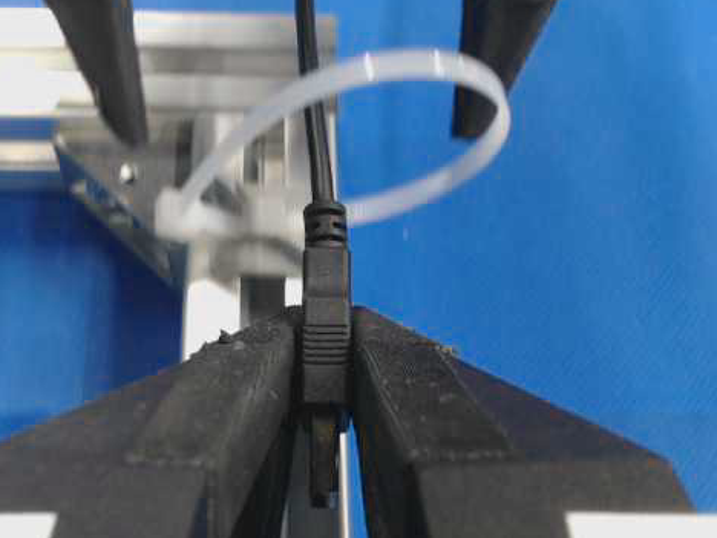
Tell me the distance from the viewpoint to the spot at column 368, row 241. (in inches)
Approx. 8.8 in.
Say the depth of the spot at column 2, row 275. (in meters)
Approx. 0.210 m.
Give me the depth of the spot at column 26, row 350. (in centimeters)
Approx. 20.0 cm.
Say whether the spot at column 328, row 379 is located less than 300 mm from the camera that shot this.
Yes.
